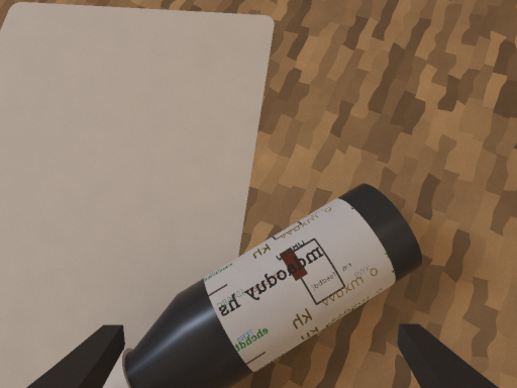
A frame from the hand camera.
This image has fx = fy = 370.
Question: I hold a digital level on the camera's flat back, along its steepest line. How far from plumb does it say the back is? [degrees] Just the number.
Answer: 72

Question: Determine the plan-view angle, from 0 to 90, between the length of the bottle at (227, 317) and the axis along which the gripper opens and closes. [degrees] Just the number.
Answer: 30

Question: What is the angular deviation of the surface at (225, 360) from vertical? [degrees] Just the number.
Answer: 58

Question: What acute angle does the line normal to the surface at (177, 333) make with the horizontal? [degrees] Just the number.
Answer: 64

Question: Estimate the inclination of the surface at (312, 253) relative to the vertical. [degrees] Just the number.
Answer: 77

